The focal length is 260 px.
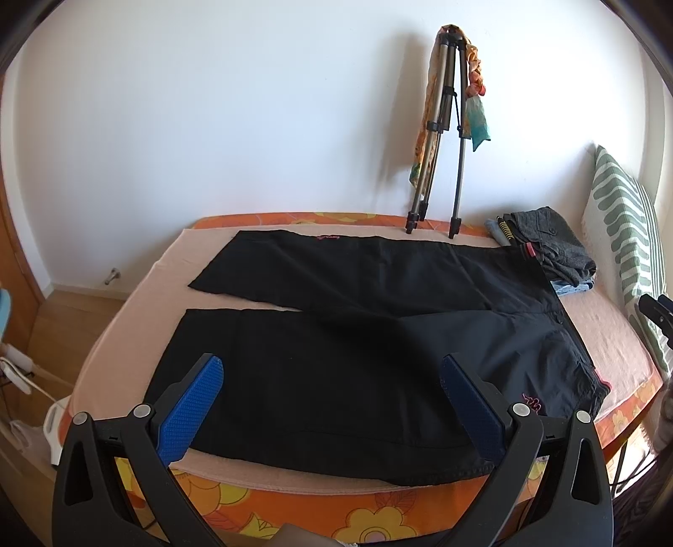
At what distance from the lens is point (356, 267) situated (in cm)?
43.0

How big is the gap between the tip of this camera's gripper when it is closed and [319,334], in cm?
18.5

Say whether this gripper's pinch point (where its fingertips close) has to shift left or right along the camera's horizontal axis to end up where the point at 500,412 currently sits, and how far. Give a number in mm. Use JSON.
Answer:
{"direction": "right", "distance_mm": 51}

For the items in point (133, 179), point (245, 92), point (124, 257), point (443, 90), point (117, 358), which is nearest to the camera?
point (117, 358)

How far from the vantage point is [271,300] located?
36.2cm

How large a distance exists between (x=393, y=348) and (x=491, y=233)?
1.718 feet

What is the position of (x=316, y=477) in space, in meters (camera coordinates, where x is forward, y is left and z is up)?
(0.178, 0.014, -0.173)

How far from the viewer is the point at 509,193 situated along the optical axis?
0.59 meters

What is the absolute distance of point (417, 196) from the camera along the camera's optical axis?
524 millimetres

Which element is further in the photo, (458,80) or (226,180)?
(226,180)

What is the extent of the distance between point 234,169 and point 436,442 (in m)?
0.68

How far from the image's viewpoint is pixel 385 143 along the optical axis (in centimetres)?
54.6

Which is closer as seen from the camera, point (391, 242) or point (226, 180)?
point (391, 242)

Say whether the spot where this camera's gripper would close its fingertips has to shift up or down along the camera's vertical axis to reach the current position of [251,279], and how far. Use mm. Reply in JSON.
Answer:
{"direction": "up", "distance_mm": 34}

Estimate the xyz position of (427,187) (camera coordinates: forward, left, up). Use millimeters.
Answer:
(559, -224, 215)

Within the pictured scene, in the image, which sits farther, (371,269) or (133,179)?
(133,179)

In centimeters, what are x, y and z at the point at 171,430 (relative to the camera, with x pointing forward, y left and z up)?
(5.9, 5.0, -4.7)

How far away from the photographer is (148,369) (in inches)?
10.01

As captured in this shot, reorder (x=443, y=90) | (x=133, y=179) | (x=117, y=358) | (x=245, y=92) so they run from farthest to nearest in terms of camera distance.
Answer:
(x=133, y=179) → (x=245, y=92) → (x=443, y=90) → (x=117, y=358)

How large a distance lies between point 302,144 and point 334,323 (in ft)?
1.47

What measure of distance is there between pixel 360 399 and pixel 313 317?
12.8cm

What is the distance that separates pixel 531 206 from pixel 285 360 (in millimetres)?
805

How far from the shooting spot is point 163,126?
491 mm

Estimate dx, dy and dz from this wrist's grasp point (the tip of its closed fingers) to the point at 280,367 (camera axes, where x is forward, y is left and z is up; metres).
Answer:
(0.138, 0.057, -0.062)

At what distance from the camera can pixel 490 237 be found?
593 millimetres

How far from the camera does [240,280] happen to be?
0.40m

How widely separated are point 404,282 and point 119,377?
44.4 cm
